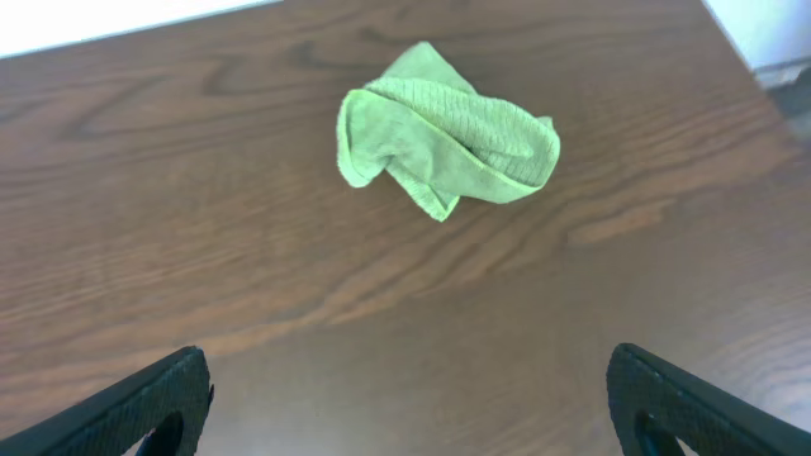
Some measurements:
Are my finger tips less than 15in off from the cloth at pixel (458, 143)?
Yes.

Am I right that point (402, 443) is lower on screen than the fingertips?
Yes.

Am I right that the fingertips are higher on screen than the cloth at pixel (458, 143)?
No.

